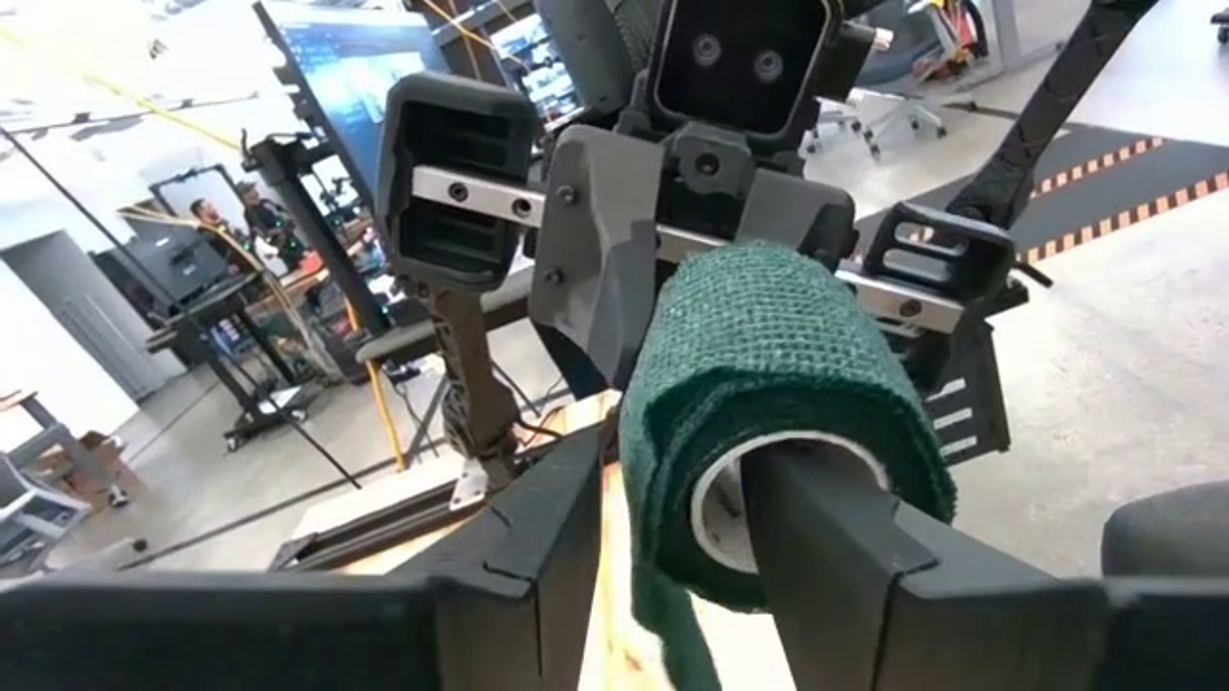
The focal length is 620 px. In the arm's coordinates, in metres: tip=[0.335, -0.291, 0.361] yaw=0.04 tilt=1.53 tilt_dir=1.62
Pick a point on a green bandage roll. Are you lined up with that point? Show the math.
Green bandage roll: pixel (780, 432)
Going straight down, the gripper lands at: (677, 459)
Error right in the image ≈ 0.018 m
Error up in the image ≈ -0.015 m, after correcting for the viewing angle (in raw pixels, the point is above the landing spot)
Image right, in the arm's axes = (cos(yaw), sin(yaw)) = (cos(0.04), sin(0.04)) = (0.999, 0.040)
Image up, in the arm's axes = (-sin(yaw), cos(yaw)) = (-0.040, 0.999)
Move = error right × image right + error up × image up = 0.018 × (0.999, 0.040) + (-0.015) × (-0.040, 0.999) = (0.019, -0.014) m
Target = tip + move = (0.335, -0.291) + (0.019, -0.014) = (0.354, -0.305) m
Distance to move = √(0.019² + (-0.014)²) = 0.024 m
Lined up (within 0.02 m)? 0.024 ≥ 0.02, so no
